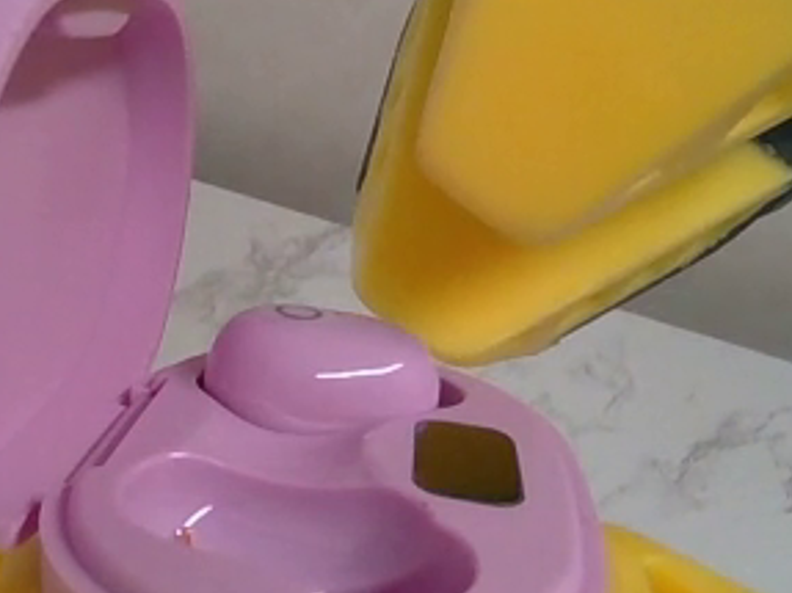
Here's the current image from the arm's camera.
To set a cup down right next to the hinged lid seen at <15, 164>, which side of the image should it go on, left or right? left
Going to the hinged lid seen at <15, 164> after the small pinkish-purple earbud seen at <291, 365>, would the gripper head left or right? left
